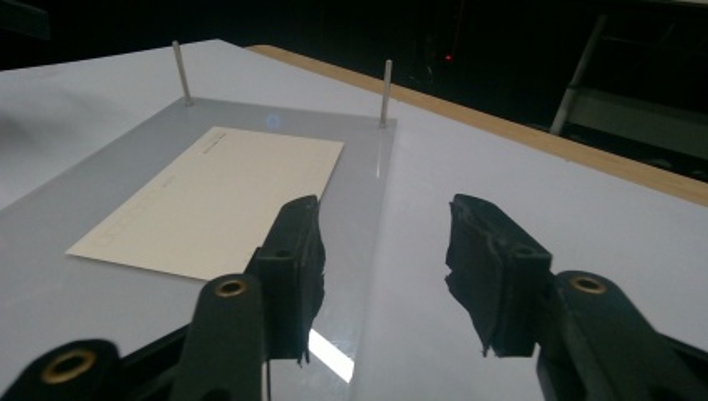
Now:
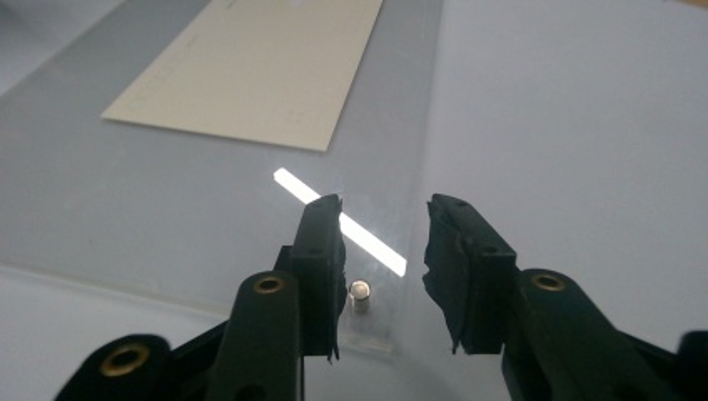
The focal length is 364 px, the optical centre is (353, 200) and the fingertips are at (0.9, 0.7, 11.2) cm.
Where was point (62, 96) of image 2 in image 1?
[31, 231]
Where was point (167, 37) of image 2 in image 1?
[145, 177]
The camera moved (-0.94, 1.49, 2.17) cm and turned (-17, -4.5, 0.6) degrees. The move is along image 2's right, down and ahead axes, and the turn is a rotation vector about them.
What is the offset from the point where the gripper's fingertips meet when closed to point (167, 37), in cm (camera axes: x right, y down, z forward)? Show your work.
Same point in image 1: (145, 177)
Lens distortion: small
Corrected for the turn = (145, 177) rotated by (17, 4.5, -0.6) degrees = (169, 69)
Parallax in y = 69 - 37 = 32 px
Pixels from centre = 69 - 200 = -131 px
Depth = (focal length * move down - pixels from centre * move ahead) / parallax = (364 * 1.49 - (-131) * 2.17) / 32 = (542.36 - (-284.27)) / 32 = 826.63 / 32 = 25.8 cm
Right of the camera = (x - centre x) * depth / focal length = (167 - 353) * 25.8 / 364 = -13.2 cm
Down from the camera = (y - centre y) * depth / focal length = (37 - 200) * 25.8 / 364 = -11.6 cm
Offset = (right, down, depth) - fingertips = (-13.2, -11.6, 25.8) - (0.9, 0.7, 11.2) = (-14.1, -12.3, 14.6) cm
Between the fingers? no
